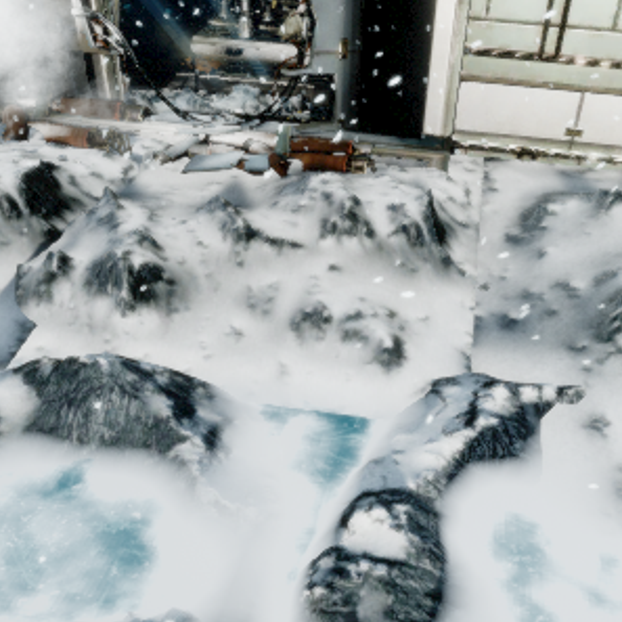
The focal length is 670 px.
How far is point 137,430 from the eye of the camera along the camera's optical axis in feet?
20.3

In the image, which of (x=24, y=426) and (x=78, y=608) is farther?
(x=24, y=426)

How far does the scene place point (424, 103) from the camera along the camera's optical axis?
11.0 metres

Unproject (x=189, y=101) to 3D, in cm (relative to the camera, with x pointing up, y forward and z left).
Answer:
(323, 1191, 191)

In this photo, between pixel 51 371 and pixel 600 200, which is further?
pixel 600 200

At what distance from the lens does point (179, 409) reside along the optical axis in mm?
6388

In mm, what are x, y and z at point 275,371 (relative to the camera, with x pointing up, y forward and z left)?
(-695, 7196, 363)

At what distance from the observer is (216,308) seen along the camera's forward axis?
7.76m

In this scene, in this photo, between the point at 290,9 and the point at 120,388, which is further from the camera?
the point at 290,9

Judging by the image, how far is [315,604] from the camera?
179 inches

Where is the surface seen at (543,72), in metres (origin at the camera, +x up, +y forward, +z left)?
(3.35, 10.32, -3.41)

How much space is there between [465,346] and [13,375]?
4770 millimetres

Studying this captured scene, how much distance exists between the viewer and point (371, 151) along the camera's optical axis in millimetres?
10510

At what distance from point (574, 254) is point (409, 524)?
4.82 meters

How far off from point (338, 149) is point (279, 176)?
1.03 m

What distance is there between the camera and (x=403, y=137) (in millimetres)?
11054

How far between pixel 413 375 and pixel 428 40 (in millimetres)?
5818

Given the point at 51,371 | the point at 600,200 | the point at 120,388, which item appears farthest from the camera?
the point at 600,200

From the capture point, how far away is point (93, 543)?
5541 mm

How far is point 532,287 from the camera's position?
807cm

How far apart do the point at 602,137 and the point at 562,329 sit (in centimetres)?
445

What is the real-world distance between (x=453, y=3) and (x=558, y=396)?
6.30 meters

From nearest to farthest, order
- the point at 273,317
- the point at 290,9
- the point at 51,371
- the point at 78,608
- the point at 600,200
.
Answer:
the point at 78,608 < the point at 51,371 < the point at 273,317 < the point at 600,200 < the point at 290,9
